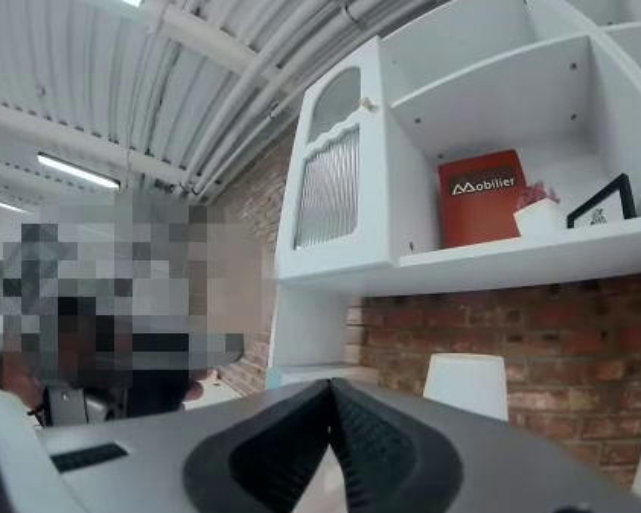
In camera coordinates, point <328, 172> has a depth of 0.47 m.
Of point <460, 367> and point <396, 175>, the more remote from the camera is point <396, 175>.
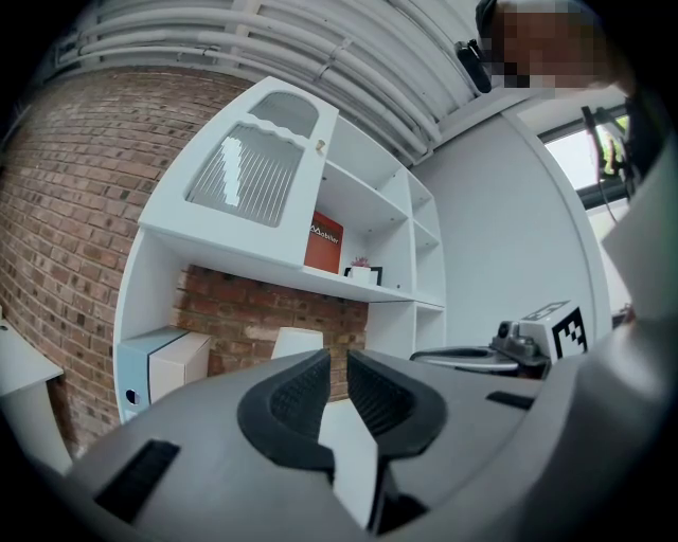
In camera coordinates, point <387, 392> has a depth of 0.06 m.
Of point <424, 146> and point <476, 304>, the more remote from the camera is point <424, 146>.
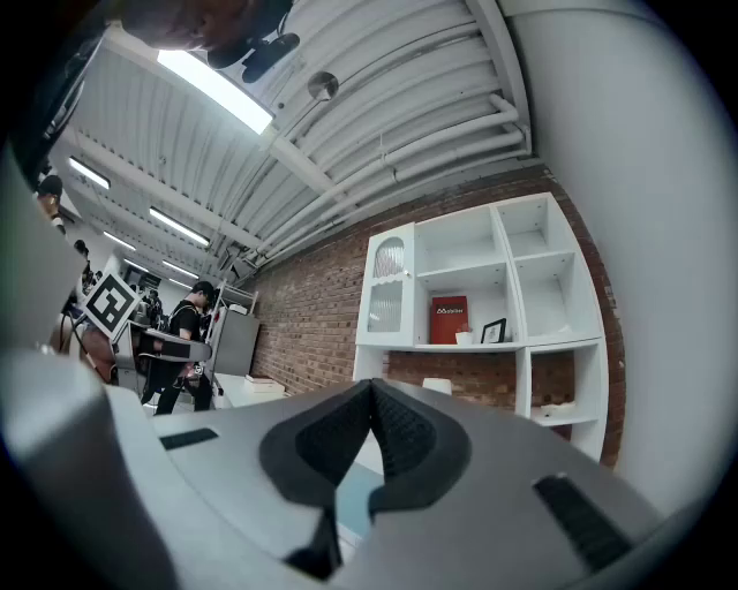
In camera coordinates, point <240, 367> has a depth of 1.89 m.
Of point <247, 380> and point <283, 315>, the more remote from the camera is point <283, 315>.
